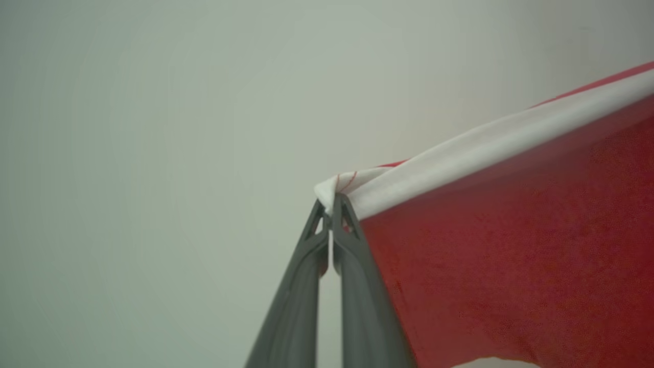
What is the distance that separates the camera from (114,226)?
1.104 feet

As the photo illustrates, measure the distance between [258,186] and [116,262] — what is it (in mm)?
231

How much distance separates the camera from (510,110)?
13.30 inches

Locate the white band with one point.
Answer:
(486,148)

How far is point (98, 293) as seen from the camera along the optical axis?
33.8 centimetres

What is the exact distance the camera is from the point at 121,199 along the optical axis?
1.102ft

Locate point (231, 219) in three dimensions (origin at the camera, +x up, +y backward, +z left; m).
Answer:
(-0.034, -0.343, 0.134)

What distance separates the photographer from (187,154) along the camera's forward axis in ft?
1.11

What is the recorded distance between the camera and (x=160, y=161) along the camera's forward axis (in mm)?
337

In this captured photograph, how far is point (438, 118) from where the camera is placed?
337 millimetres

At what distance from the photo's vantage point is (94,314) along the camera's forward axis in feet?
1.11

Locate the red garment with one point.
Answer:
[511,265]

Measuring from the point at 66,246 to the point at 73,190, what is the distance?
0.08m

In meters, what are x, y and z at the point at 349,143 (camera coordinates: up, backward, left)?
(0.071, -0.337, -0.030)

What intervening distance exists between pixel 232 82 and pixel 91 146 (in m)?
0.22

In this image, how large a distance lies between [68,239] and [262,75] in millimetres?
360
